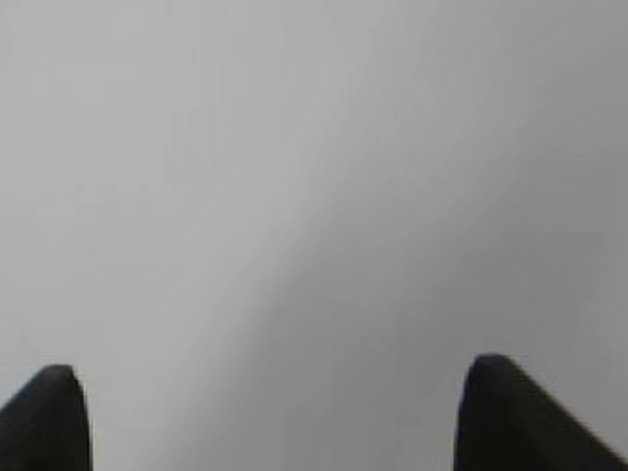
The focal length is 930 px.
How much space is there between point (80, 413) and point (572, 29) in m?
0.17

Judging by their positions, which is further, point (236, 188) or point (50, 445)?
point (236, 188)

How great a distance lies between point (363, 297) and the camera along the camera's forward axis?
0.24 m

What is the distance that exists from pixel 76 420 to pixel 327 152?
0.452 feet

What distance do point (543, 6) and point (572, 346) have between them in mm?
88

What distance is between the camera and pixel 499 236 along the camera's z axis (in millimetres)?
241

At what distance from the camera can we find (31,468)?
0.09 m

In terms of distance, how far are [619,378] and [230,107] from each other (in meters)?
0.12

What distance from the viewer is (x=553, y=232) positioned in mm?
243

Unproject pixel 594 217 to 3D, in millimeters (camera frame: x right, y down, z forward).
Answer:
(72, -5, 243)

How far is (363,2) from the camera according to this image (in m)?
0.23

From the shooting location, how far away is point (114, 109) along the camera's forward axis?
23.0cm

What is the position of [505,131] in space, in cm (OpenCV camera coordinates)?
(4.9, -2.6, 23.9)

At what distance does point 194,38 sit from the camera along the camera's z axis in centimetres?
23.0

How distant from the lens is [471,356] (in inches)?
9.63

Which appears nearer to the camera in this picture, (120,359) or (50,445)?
(50,445)

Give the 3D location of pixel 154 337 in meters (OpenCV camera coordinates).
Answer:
(-0.041, 0.026, 0.237)

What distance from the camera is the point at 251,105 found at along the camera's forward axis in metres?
0.23

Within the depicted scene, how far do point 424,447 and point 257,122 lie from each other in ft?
0.31

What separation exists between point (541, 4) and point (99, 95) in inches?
4.43
